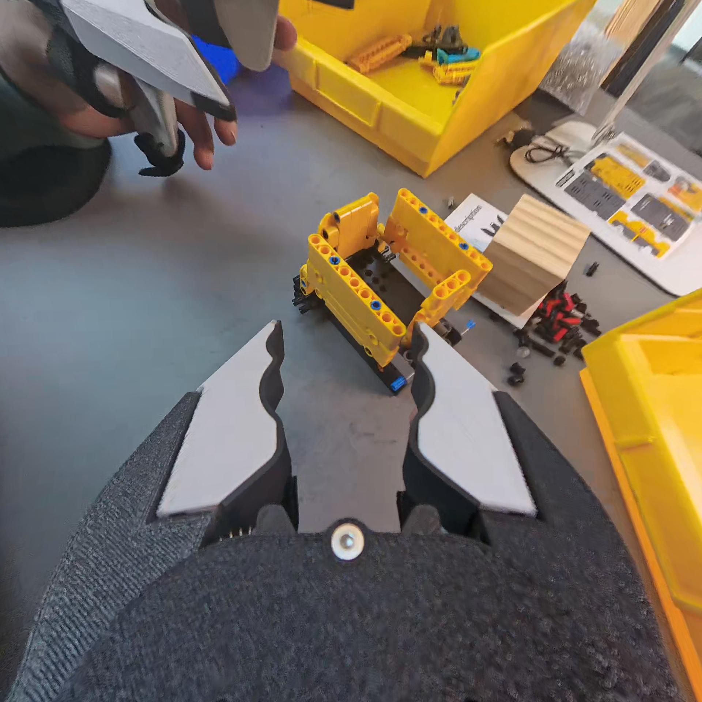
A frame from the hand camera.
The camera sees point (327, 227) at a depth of 16.4 cm.
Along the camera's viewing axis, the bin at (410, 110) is 24.7 cm out.
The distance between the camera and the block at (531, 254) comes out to 18.9 cm.
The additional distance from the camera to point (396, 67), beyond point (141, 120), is 20.5 cm.
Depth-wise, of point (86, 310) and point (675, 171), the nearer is point (86, 310).
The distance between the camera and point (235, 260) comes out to 22.7 cm.
